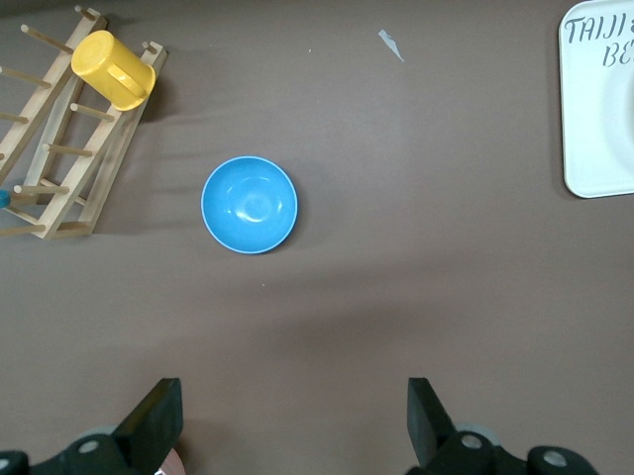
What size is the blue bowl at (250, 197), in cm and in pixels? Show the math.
Actual size ≈ 13.6 cm
Edge pixels: (249, 156), (249, 252)
Apparent size = 252 - 156 = 96 px
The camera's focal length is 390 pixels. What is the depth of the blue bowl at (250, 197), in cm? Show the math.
Distance = focal length * actual size / apparent size = 390 * 13.6 / 96 = 55.2 cm
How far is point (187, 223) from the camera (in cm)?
58.9
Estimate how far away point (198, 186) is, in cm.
58.1
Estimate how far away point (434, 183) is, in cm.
56.2
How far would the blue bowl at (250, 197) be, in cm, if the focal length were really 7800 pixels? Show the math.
Distance = focal length * actual size / apparent size = 7800 * 13.6 / 96 = 1105.0 cm
